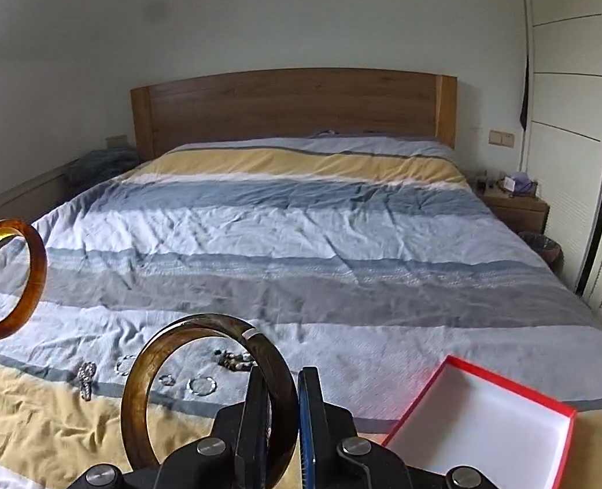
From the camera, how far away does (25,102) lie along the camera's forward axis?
1427 mm

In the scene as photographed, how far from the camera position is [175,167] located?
1590 mm

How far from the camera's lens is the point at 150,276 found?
0.729 meters

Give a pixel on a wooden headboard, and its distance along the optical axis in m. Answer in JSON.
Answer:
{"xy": [292, 109], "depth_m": 1.853}

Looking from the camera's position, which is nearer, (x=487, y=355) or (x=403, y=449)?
(x=403, y=449)

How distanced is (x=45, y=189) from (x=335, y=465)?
2.256 metres

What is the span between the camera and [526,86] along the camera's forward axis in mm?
1668

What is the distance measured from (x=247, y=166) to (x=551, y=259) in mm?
1538

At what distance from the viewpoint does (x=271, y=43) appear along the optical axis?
5.788 feet

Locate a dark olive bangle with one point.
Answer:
(136, 395)

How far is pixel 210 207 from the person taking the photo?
1140 millimetres

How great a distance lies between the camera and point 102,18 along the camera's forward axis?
169.0cm

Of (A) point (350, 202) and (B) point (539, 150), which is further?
(B) point (539, 150)

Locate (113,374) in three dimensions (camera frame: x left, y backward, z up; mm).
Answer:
(280, -454, -188)

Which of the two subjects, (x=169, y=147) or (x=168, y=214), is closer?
(x=168, y=214)

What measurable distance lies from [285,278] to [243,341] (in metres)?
0.598

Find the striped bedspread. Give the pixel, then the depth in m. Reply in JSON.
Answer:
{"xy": [332, 251], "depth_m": 0.827}

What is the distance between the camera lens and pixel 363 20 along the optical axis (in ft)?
5.476

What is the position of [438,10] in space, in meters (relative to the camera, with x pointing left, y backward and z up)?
(-0.775, -1.586, 1.342)

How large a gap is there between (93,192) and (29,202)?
658mm
